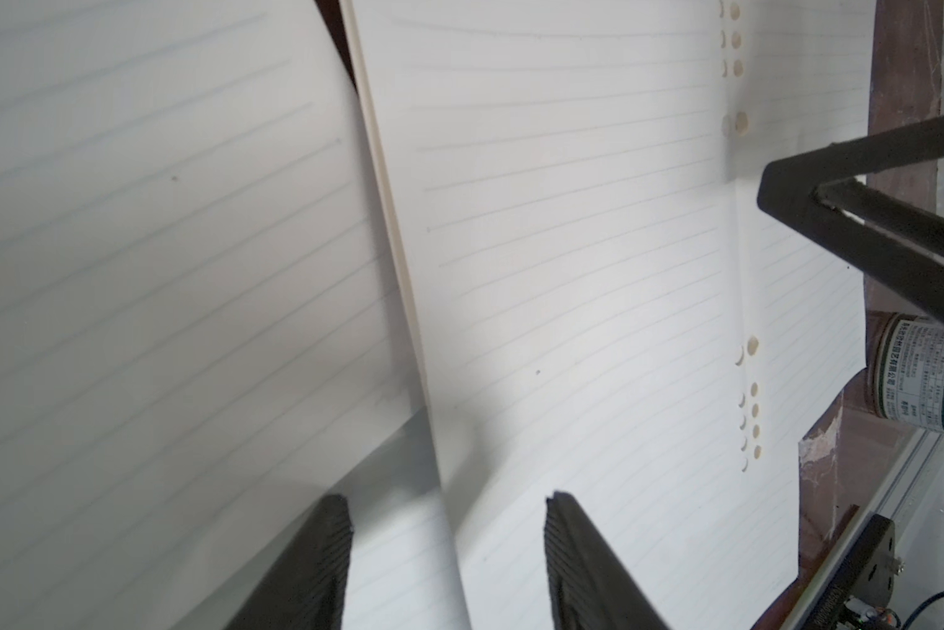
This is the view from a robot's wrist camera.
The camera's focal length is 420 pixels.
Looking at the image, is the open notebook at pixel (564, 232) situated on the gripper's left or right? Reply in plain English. To line up with the open notebook at pixel (564, 232), the gripper must shift right.
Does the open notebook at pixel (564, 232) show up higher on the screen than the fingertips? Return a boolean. True.
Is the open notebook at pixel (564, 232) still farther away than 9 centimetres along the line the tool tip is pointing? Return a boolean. false
